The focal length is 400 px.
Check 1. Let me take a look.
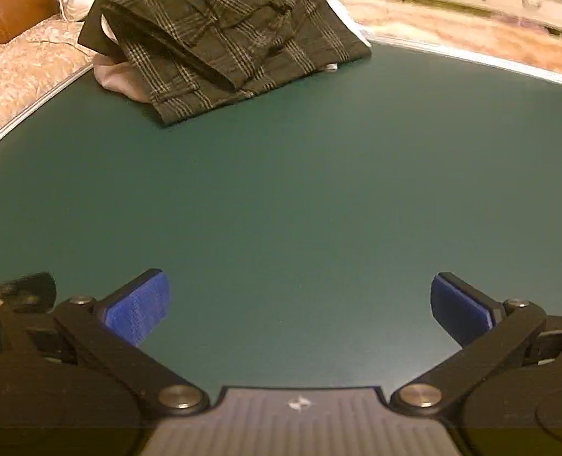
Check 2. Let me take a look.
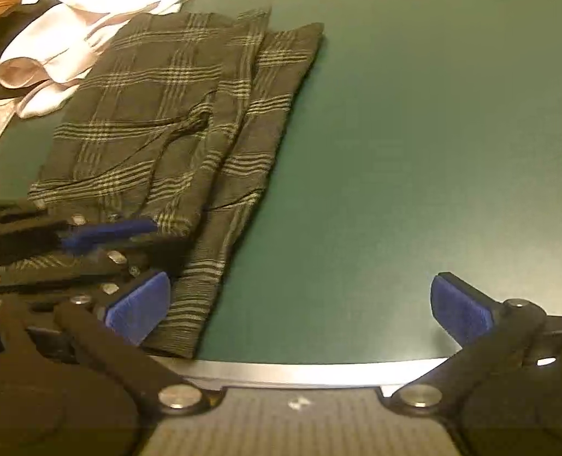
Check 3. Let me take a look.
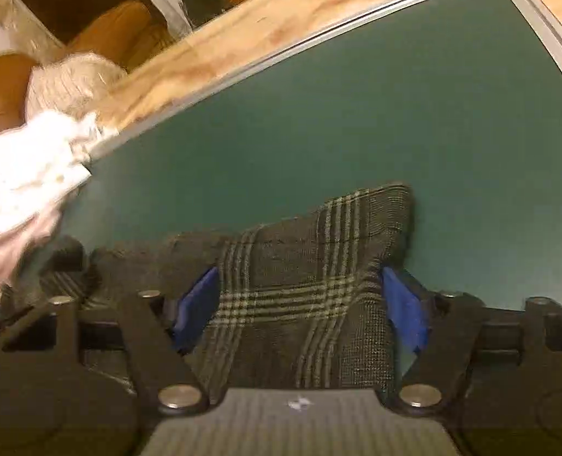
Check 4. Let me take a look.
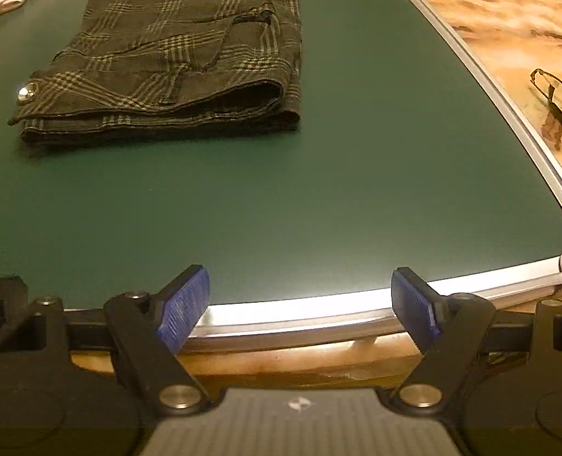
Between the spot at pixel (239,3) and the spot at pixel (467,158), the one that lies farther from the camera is the spot at pixel (239,3).
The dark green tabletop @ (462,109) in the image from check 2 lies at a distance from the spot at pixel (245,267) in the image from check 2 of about 169 mm.
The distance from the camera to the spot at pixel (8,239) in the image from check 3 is 430 mm.
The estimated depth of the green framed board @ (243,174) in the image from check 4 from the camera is 221 mm.
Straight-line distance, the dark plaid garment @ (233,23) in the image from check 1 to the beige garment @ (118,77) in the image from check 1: 150 mm.
